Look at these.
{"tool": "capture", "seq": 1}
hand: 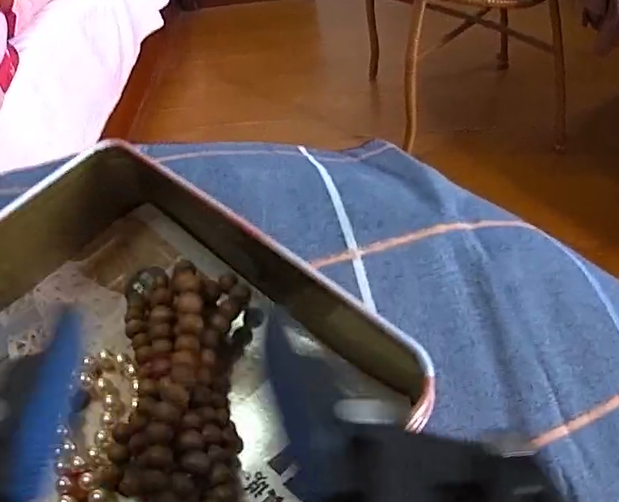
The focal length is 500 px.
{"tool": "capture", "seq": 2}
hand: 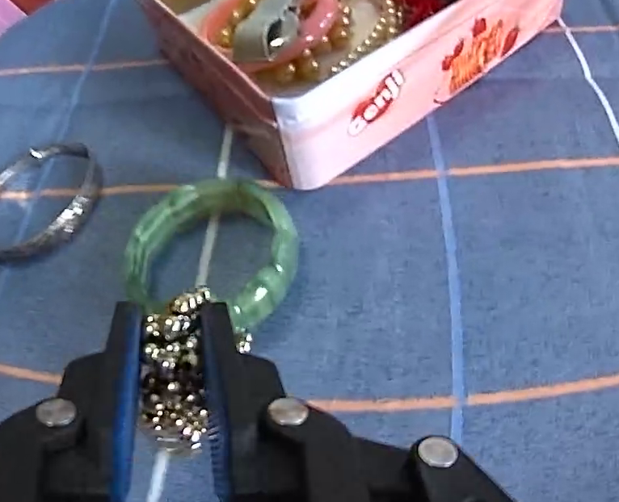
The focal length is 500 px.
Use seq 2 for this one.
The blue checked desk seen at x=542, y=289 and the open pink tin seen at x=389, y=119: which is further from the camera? The open pink tin
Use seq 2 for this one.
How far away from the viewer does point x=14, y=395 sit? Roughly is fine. About 154 millimeters
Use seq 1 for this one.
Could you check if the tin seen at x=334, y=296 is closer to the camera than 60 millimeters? No
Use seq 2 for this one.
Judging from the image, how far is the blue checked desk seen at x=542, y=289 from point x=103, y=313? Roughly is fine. About 160 millimeters
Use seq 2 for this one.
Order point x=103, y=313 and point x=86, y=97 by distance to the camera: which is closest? Point x=103, y=313
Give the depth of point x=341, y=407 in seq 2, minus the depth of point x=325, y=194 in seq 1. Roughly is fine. -61 millimeters
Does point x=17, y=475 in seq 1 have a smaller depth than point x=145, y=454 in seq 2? Yes
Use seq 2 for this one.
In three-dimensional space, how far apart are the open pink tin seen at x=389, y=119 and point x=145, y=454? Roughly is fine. About 149 millimeters
